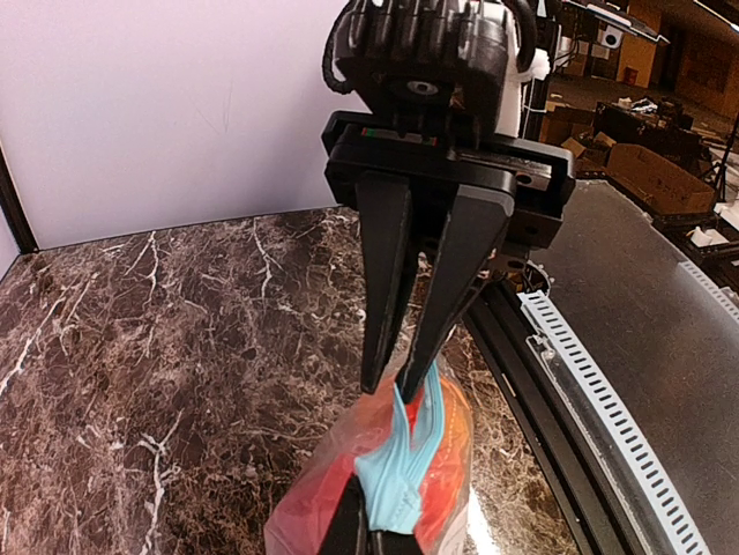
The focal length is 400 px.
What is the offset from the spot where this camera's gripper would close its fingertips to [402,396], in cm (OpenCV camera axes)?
(1.2, -1.5, 3.7)

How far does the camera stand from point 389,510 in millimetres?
68

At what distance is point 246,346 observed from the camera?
1.345 ft

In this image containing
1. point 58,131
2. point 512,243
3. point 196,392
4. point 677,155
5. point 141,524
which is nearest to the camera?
point 512,243

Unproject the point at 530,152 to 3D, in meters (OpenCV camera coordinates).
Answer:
(0.063, -0.047, 0.132)

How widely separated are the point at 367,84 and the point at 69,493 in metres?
0.396

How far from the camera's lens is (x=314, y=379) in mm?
380

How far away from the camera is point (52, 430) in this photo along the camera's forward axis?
302 millimetres

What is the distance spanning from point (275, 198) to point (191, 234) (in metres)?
0.174

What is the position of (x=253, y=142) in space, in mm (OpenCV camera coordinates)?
(-178, -228, 621)

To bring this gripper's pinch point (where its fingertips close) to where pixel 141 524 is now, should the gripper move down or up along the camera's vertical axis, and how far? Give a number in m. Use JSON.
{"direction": "down", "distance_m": 0.147}

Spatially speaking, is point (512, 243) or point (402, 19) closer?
point (402, 19)

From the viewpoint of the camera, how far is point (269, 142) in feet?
2.060

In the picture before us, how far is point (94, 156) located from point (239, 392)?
51.7 centimetres

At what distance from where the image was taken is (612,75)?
4536 mm

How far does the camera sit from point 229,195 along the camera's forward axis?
67.2 centimetres

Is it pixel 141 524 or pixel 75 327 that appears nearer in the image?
pixel 141 524

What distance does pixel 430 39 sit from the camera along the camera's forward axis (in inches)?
2.46

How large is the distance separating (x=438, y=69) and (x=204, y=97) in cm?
60.9

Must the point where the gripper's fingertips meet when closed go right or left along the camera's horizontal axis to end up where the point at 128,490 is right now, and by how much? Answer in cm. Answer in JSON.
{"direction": "left", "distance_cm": 20.4}

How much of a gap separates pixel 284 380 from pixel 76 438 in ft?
0.745

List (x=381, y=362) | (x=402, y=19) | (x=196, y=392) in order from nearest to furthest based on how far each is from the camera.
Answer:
(x=402, y=19)
(x=381, y=362)
(x=196, y=392)

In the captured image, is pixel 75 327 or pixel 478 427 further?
pixel 75 327

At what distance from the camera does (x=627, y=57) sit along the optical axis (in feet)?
13.385

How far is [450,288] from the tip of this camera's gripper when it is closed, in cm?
6.9

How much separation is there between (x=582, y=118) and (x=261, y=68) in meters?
3.625

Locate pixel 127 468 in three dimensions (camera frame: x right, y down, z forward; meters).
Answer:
(-0.209, 0.170, 0.287)
